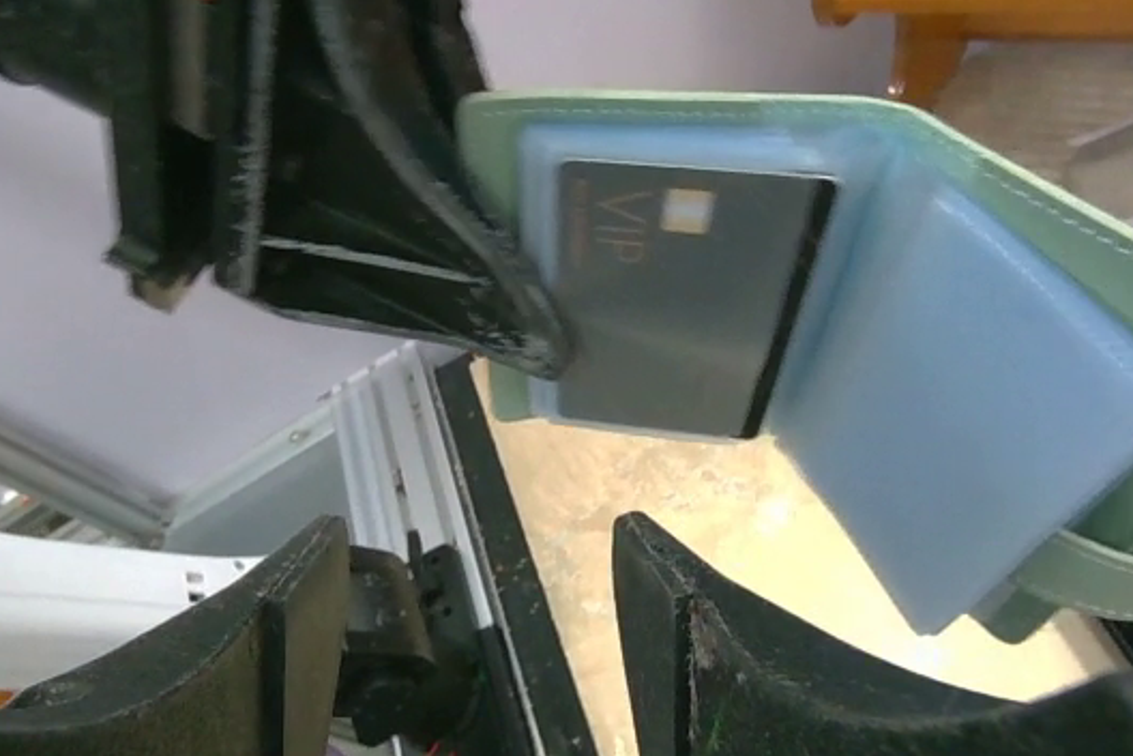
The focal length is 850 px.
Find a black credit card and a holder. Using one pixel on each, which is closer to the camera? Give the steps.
Black credit card: pixel (687, 297), depth ≈ 18.4 cm
Holder: pixel (986, 404), depth ≈ 15.0 cm
Depths: 15.0 < 18.4
Closer: holder
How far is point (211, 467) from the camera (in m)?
0.75
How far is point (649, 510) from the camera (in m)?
0.53
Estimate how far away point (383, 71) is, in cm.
14.9
